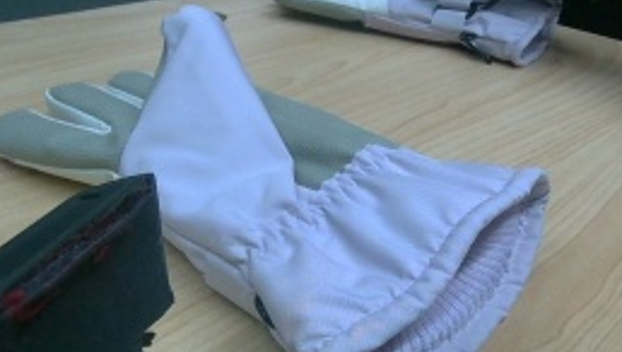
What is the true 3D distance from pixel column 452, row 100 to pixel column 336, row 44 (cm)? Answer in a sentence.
Taking depth into account, pixel column 452, row 100 and pixel column 336, row 44 are 13.0 centimetres apart.
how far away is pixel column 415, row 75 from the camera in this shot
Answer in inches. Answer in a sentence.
The z-distance from the camera to pixel column 415, row 75 is 14.1 inches.
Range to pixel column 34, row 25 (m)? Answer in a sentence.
The range from the camera to pixel column 34, row 25 is 0.464 metres.
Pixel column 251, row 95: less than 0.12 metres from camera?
No.
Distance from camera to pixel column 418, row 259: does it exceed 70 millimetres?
Yes.
